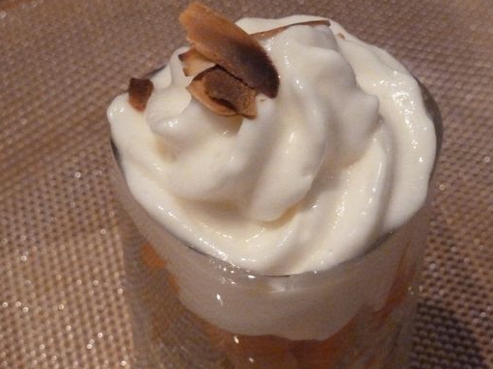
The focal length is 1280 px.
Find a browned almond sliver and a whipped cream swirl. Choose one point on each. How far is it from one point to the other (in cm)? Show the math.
Browned almond sliver: pixel (230, 48), depth ≈ 20.3 cm
Whipped cream swirl: pixel (285, 154), depth ≈ 20.2 cm
Difference in the image plane ≈ 1.9 cm
Depth difference = 20.3 − 20.2 = 0.1 cm
Total distance = √(difference in the image plane² + depth difference²) = √(1.9² + 0.1²) = 1.9 cm
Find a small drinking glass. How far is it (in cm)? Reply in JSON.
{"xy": [271, 355], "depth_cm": 21.6}
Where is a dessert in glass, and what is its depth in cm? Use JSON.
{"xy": [274, 250], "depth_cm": 19.8}
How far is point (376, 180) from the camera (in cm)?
20.3
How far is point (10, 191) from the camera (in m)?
0.307
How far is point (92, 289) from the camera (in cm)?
29.4
